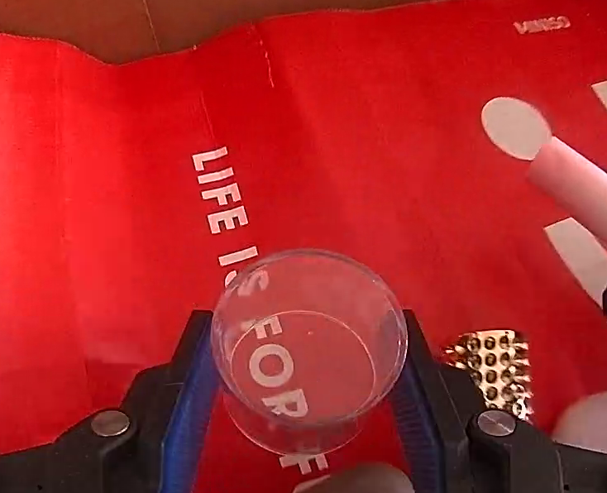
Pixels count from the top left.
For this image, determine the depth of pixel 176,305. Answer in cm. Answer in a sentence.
Pixel 176,305 has a depth from the camera of 15.2 cm.
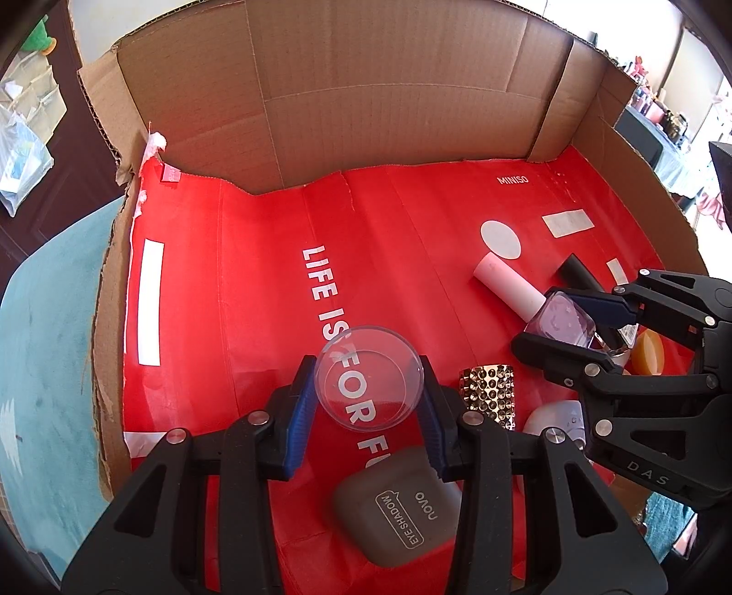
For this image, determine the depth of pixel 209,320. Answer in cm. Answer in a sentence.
Pixel 209,320 has a depth from the camera of 11.2 cm.
